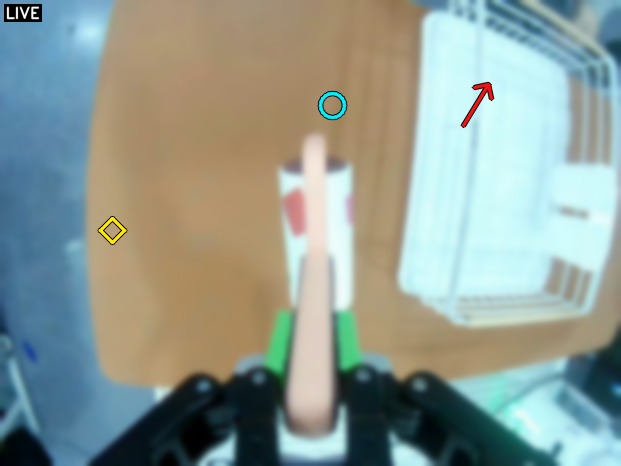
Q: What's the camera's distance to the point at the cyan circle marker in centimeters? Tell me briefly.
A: Roughly 42.7 centimeters.
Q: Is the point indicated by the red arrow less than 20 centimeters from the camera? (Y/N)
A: N.
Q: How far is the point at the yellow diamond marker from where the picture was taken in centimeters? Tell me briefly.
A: Approximately 40.3 centimeters.
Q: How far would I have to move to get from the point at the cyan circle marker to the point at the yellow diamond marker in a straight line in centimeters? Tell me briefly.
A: Roughly 32.4 centimeters.
